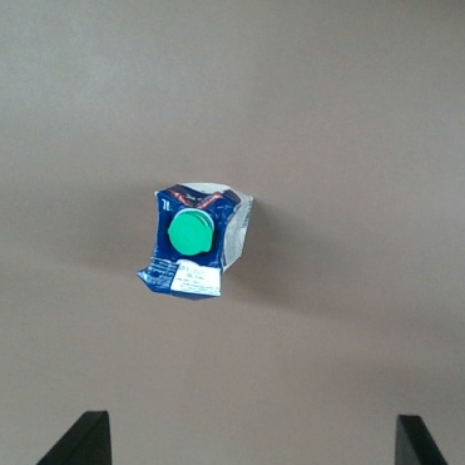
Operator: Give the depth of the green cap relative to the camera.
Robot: 36.5 cm
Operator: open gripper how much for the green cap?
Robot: 3.5 cm
